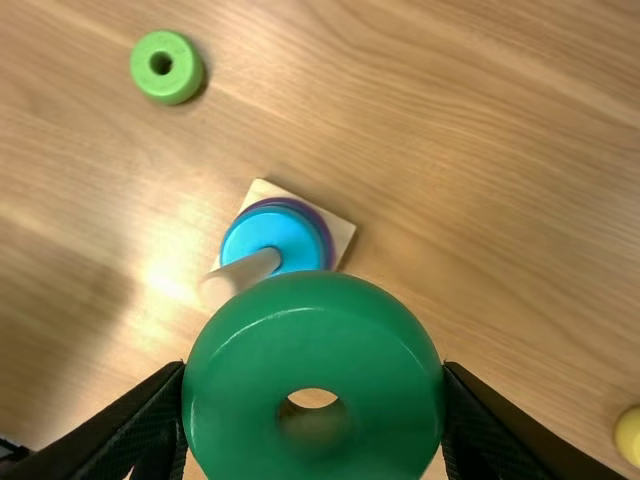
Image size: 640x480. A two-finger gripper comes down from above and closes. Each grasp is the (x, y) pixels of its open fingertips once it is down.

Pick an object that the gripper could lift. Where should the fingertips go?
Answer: [[141, 107], [202, 36]]

